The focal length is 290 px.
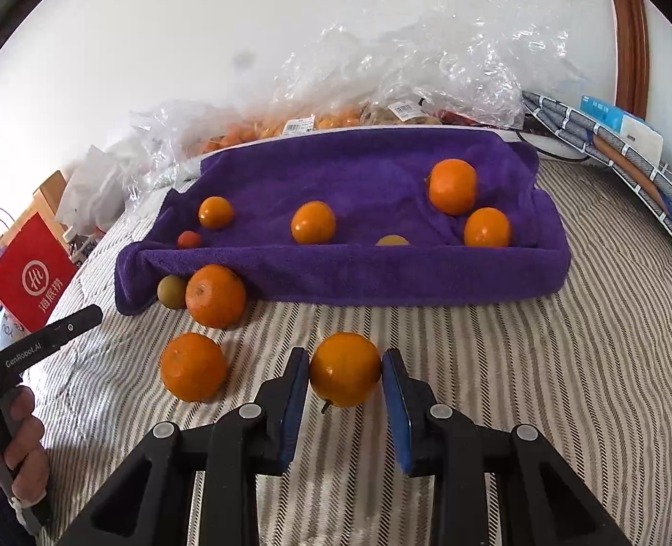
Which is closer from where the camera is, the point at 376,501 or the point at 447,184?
the point at 376,501

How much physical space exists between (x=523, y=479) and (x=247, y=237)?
0.244 metres

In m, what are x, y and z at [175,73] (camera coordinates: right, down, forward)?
(-0.319, -0.396, 0.406)

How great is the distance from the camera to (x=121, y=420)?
13.8 cm

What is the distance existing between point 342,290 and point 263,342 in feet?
0.190

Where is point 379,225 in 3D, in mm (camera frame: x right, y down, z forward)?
(33, -36, 219)

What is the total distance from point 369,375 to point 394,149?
0.261 m

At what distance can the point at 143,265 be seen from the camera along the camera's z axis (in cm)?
20.4

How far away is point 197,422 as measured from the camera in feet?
0.441

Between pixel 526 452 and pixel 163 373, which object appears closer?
pixel 526 452

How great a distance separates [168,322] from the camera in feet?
0.652

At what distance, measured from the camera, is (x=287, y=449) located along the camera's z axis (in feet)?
0.228

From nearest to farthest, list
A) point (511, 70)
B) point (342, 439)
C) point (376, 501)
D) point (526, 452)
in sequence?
point (526, 452), point (376, 501), point (342, 439), point (511, 70)

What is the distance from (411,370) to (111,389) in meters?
0.213

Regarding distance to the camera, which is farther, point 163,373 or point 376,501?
point 163,373

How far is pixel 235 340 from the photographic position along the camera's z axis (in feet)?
0.570

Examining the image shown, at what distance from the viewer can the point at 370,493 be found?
0.324 ft

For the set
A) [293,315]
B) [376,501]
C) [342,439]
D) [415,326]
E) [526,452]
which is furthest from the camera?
[293,315]

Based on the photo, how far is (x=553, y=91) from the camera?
8.74 inches

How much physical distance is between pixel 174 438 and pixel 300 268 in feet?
0.392

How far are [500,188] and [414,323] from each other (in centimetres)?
16.1

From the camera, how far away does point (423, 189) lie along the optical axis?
0.233 meters

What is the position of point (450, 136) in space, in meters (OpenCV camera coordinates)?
(0.123, -0.150, 0.272)
